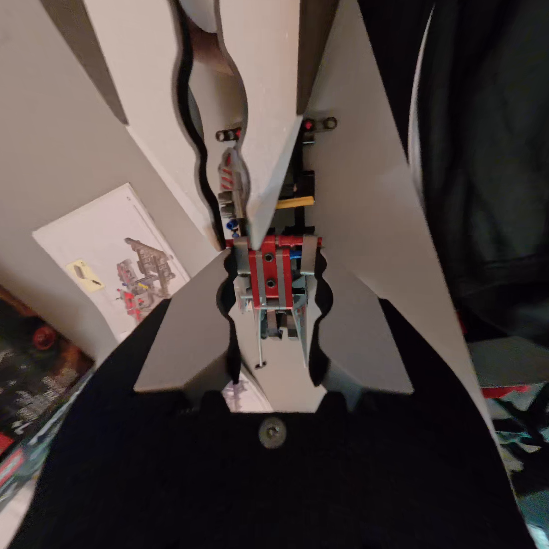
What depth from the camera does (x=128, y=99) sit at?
0.266 feet

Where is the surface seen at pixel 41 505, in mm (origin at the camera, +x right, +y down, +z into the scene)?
(-44, 43, 43)

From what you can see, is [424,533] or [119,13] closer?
[424,533]

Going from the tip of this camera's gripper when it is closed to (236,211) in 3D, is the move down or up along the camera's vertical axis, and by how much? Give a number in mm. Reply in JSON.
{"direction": "up", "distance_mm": 23}

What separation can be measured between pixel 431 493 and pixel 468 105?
0.23 m

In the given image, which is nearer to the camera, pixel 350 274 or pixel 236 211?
pixel 350 274

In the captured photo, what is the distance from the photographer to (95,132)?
0.19 metres

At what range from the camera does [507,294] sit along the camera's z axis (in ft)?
0.75

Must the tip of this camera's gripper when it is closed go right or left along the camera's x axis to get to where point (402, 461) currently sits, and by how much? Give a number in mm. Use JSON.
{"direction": "right", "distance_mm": 25}

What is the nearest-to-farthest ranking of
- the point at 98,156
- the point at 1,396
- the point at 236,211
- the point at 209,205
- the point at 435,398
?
the point at 435,398, the point at 209,205, the point at 236,211, the point at 98,156, the point at 1,396

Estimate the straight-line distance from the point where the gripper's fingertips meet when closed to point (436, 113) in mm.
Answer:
180

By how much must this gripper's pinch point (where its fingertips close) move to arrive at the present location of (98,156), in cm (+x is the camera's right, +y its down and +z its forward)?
(-15.0, -8.6, 4.4)

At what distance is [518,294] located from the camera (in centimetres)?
21.7

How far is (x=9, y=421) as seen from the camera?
9.03 inches

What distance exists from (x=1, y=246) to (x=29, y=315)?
86 mm

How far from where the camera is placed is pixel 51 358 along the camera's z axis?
27.8 cm

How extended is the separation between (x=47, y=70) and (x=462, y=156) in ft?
1.07

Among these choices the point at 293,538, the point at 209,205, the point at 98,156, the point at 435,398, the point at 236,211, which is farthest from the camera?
the point at 98,156

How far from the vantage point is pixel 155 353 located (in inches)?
2.81

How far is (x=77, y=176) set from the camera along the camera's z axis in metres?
0.20

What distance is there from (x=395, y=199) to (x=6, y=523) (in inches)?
22.21

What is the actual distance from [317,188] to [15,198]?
283 mm

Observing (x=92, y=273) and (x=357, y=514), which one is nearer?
(x=357, y=514)

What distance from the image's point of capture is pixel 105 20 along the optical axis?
0.07 meters

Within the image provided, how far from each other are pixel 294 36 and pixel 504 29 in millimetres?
160

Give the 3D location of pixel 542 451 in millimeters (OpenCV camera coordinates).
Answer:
(1117, 738, 960)

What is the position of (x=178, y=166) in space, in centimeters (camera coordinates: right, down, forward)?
(-3.9, -4.4, 9.4)
